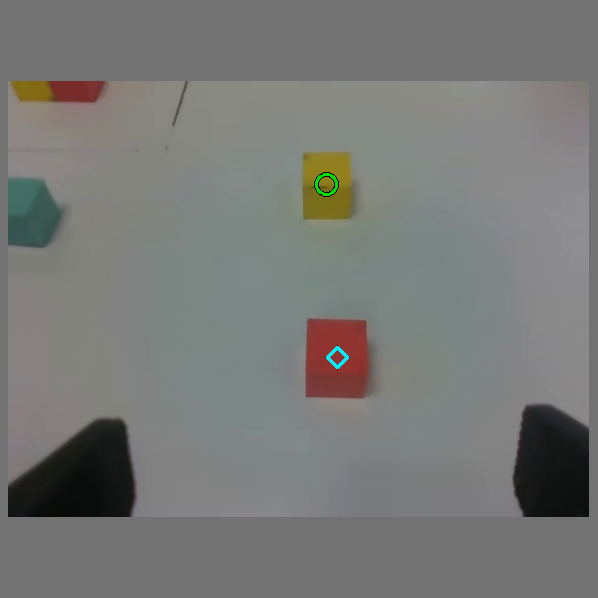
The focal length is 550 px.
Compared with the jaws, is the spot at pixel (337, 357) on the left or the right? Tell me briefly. Right, no doubt.
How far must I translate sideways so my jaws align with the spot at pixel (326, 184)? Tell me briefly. Maybe 0.029m to the right.
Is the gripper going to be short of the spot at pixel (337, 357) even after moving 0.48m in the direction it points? no
